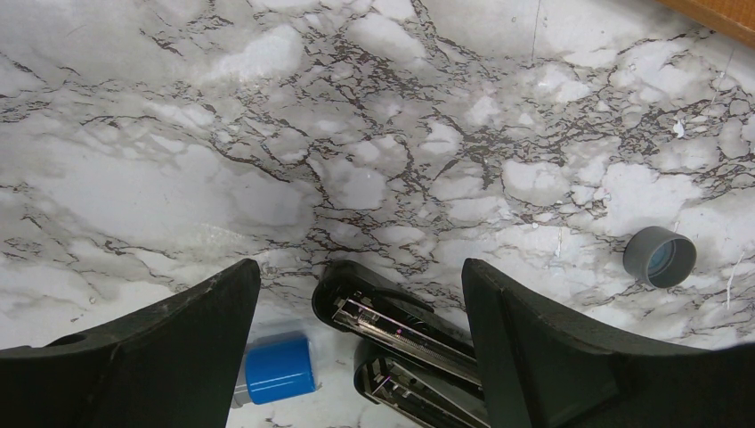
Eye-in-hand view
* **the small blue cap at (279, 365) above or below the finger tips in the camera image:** below
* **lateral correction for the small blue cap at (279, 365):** left
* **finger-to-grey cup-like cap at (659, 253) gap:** 0.187 m
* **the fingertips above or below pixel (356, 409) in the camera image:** above
